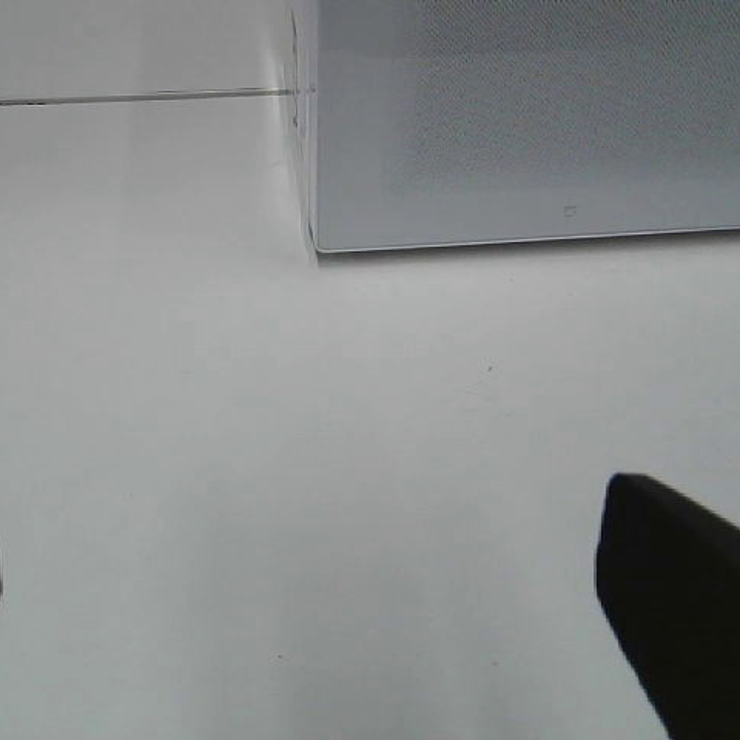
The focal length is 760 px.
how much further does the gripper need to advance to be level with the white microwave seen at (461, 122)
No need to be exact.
36 cm forward.
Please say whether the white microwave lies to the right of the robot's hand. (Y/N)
Y
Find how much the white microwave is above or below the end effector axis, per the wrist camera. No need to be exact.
3 cm up relative to the gripper axis.
